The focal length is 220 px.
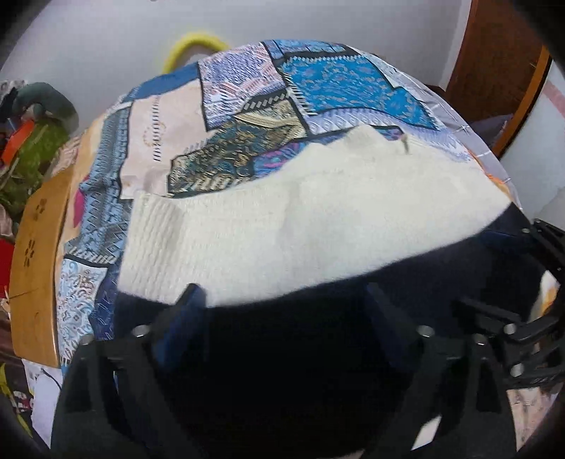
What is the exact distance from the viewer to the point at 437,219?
13.0cm

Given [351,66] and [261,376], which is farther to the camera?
[351,66]

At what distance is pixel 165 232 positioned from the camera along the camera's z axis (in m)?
0.13

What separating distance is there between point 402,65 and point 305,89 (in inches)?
66.29

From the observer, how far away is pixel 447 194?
0.16m

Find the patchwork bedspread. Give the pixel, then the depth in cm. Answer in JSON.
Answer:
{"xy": [339, 81], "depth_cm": 35.6}

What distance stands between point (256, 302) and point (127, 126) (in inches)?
17.68

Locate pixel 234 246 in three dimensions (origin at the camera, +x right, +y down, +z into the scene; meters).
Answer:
(-0.030, 0.011, 0.135)

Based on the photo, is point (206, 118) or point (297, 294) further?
point (206, 118)

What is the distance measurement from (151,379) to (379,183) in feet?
0.58

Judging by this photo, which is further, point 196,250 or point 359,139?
point 359,139

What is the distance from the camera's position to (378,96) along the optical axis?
33.5 cm

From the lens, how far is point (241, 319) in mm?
110

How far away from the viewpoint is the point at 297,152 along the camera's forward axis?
0.746ft

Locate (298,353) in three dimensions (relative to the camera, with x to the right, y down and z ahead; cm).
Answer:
(0.9, 6.4, 9.9)

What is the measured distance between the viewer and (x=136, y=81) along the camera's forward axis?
0.81 meters

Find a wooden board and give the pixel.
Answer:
[35, 268]

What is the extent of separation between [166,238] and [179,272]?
0.082ft

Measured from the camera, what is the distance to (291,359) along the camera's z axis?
0.322ft
